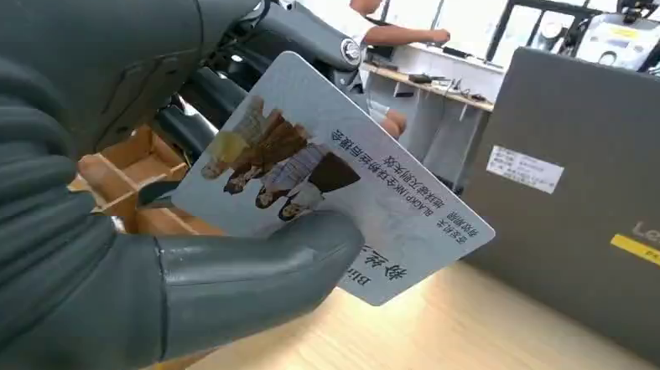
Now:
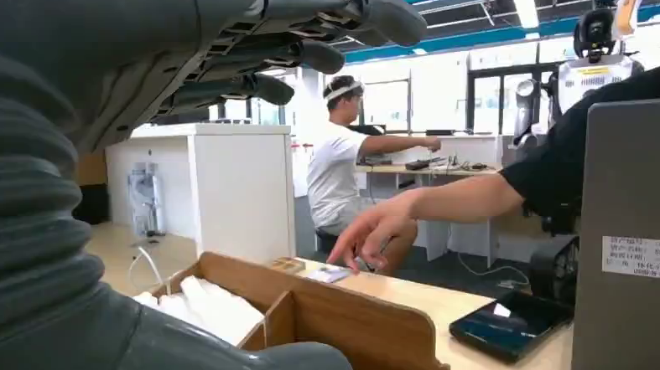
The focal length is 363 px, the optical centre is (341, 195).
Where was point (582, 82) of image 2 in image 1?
[606, 41]
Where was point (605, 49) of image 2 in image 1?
[645, 12]
